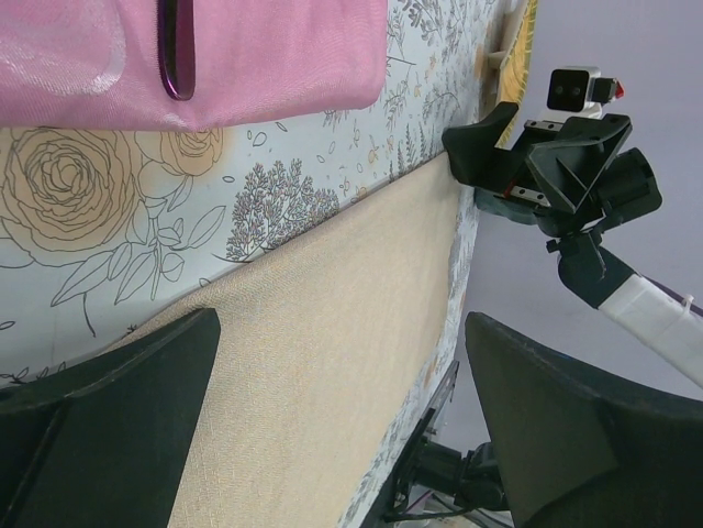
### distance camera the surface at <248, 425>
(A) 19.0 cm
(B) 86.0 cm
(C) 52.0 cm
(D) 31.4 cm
A

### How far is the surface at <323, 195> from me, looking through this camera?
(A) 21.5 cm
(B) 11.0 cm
A

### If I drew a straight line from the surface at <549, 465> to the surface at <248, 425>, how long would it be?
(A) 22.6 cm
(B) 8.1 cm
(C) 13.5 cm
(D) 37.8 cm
C

